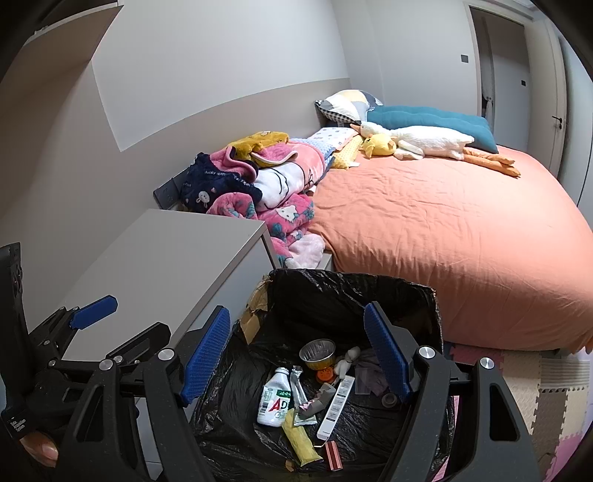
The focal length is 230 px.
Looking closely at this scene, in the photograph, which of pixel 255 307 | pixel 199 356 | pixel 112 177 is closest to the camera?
pixel 199 356

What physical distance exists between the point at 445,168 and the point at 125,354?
4.467ft

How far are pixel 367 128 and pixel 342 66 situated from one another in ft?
4.222

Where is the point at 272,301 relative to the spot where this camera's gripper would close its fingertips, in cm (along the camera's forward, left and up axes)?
(32.5, 5.0, -7.0)

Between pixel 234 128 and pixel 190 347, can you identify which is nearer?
pixel 190 347

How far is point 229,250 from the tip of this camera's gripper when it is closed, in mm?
260

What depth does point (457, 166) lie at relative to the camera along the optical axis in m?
0.981

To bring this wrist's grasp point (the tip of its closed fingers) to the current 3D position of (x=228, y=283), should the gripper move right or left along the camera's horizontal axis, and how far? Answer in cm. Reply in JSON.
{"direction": "left", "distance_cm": 11.0}

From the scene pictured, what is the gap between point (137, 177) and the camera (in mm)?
564

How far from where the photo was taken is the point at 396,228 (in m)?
0.743

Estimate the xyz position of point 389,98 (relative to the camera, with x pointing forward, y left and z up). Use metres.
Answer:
(2.021, -1.056, 1.730)

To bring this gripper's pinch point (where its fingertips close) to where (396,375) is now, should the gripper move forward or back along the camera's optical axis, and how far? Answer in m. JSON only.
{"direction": "back", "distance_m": 0.056}

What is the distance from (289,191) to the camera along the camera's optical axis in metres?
0.813

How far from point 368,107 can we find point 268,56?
3.123 ft

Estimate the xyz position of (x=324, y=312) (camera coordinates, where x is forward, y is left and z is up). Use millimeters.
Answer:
(441, -55, -125)

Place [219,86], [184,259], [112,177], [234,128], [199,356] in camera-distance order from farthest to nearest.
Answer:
1. [234,128]
2. [219,86]
3. [112,177]
4. [184,259]
5. [199,356]

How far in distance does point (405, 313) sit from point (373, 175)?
0.851 meters

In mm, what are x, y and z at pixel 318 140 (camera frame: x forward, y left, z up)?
(1293, -135, 673)

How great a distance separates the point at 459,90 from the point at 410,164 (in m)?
1.809

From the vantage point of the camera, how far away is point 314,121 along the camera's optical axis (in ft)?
4.896

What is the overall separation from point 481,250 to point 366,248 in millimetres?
417

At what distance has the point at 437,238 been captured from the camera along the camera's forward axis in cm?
66.8

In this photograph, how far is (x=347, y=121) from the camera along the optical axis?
1486 millimetres

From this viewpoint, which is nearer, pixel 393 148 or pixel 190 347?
pixel 190 347

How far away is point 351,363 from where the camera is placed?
1.418 ft

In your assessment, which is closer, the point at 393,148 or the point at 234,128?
the point at 234,128

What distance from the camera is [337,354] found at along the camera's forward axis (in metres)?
0.457
